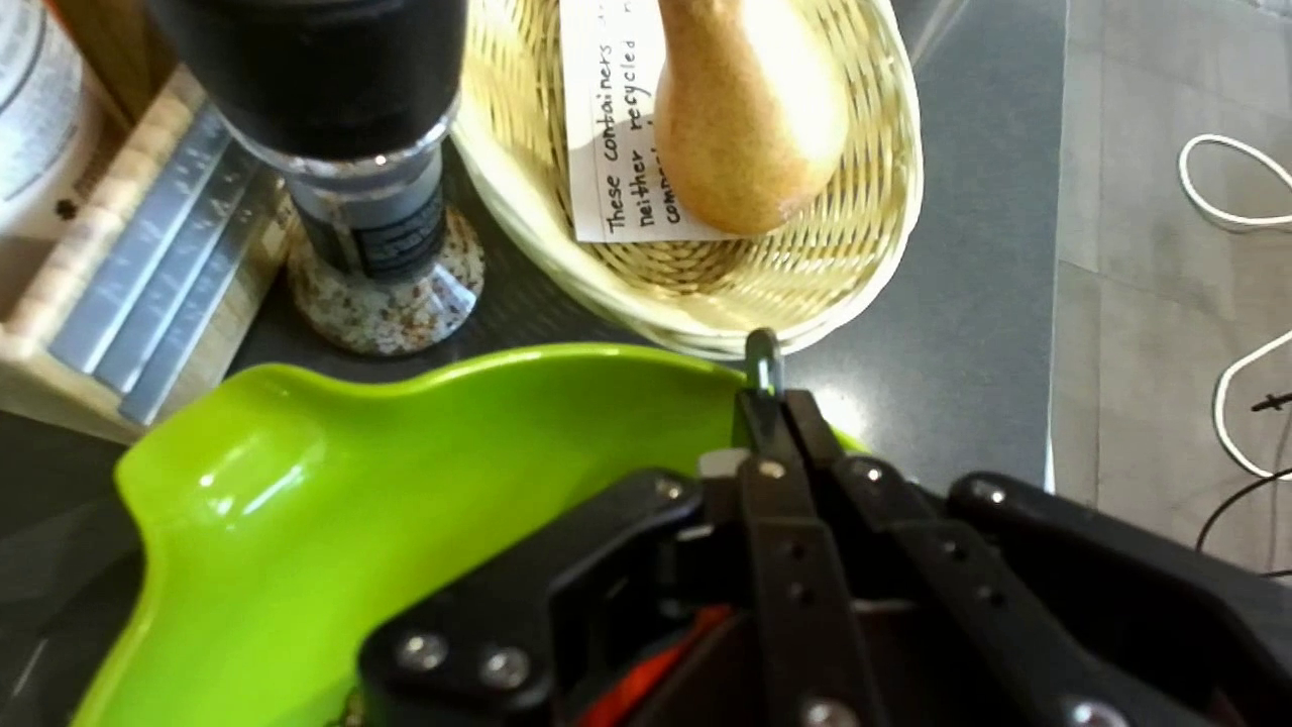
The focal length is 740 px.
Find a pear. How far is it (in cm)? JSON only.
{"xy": [751, 99], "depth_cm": 21.3}
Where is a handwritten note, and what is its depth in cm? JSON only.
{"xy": [630, 210], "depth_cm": 26.9}
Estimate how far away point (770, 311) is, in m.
0.238
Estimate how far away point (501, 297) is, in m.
0.256
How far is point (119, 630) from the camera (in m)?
0.201
